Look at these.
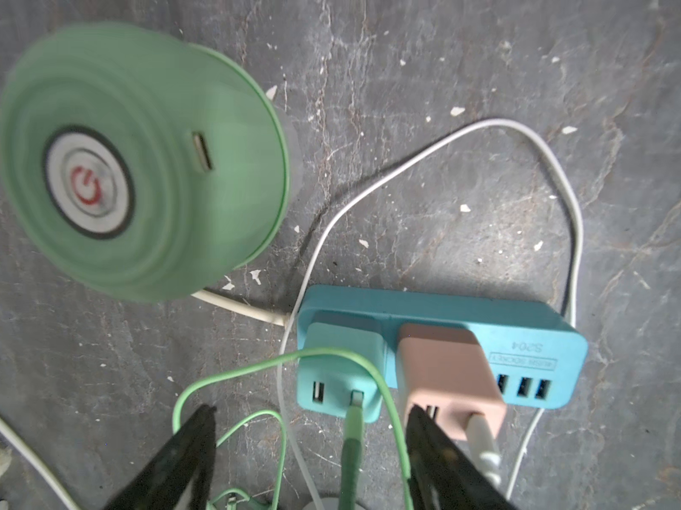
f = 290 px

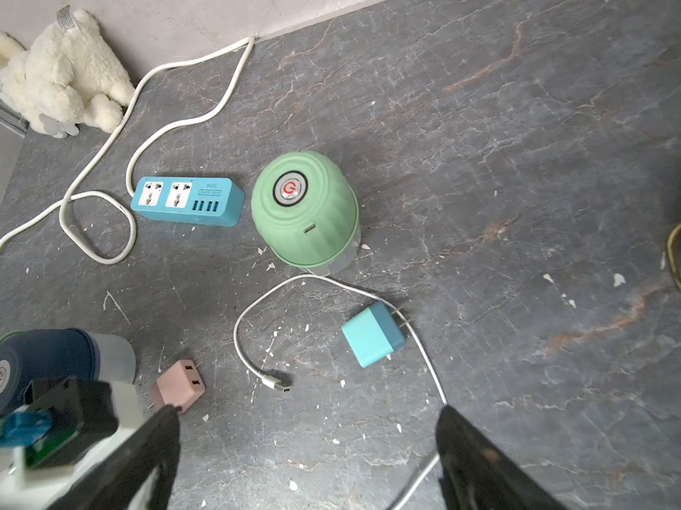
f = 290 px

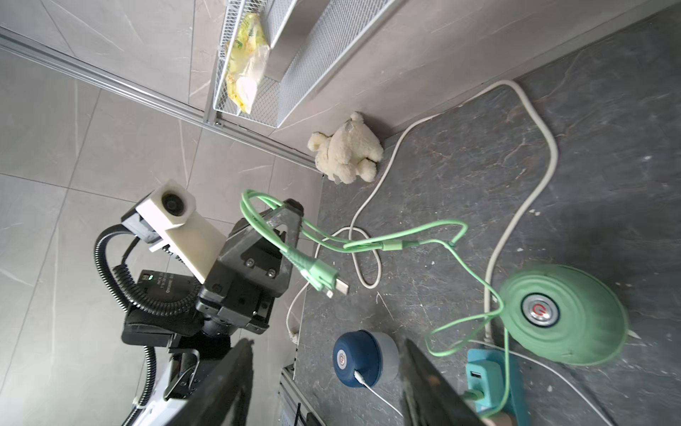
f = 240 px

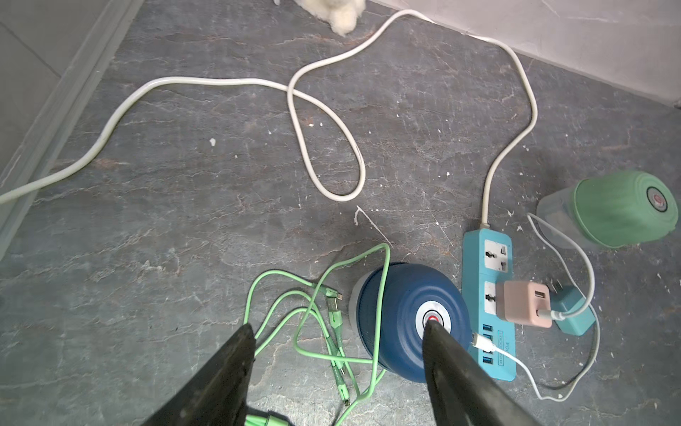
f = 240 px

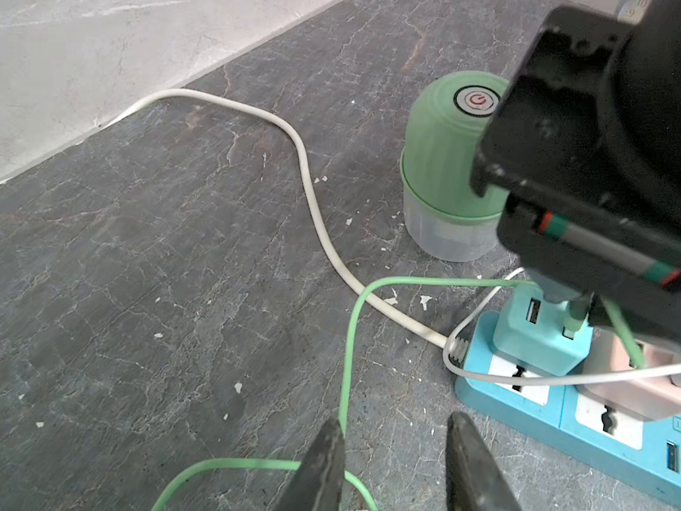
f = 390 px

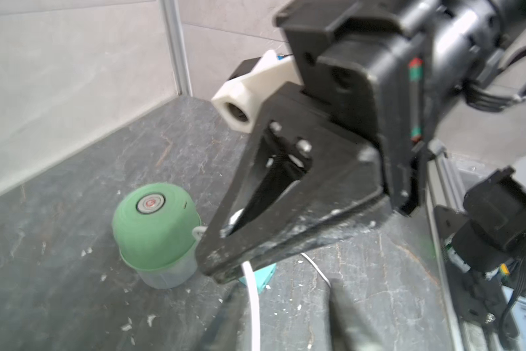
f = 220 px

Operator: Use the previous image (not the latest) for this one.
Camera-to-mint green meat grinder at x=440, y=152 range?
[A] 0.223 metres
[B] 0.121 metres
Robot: A
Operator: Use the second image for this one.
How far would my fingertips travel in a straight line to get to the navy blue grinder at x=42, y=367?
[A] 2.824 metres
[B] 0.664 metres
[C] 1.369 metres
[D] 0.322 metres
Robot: D
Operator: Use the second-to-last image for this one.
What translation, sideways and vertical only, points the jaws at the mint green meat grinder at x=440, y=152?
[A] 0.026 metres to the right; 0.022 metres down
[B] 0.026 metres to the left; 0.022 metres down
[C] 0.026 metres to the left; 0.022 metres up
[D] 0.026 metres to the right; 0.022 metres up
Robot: D
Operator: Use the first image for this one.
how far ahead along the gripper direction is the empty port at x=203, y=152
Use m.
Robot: 0.013 metres
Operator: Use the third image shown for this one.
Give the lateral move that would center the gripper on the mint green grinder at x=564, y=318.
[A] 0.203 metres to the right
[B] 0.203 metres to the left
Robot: A
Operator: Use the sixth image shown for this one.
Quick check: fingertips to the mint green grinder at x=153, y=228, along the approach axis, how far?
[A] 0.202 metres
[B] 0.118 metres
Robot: B
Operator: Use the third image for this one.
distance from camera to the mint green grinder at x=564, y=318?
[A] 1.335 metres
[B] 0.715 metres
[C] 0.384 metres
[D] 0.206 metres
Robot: D
